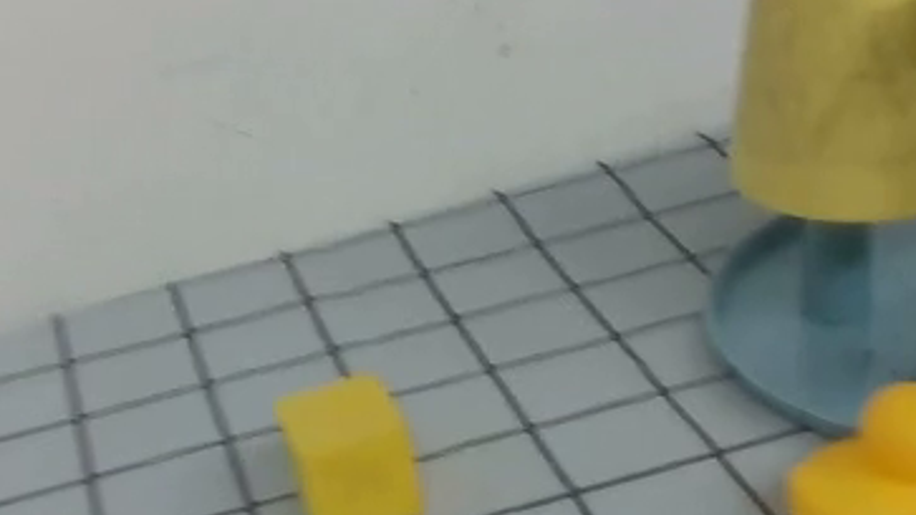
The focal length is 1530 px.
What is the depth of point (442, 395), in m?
0.545
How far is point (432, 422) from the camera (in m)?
0.530
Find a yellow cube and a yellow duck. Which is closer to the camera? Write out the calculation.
Yellow cube: pixel (346, 430), depth ≈ 46.8 cm
Yellow duck: pixel (884, 498), depth ≈ 41.9 cm
Compare the depths: 41.9 < 46.8
Closer: yellow duck
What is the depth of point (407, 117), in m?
0.649
